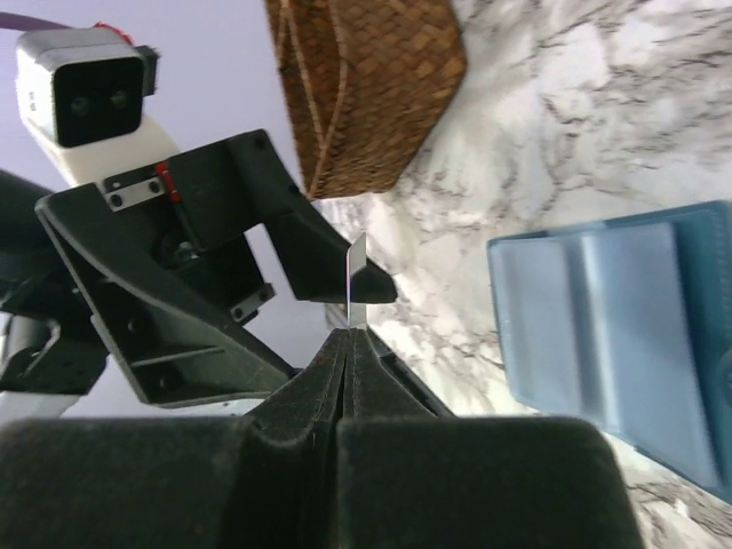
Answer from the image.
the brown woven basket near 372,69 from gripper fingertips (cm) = 18.2
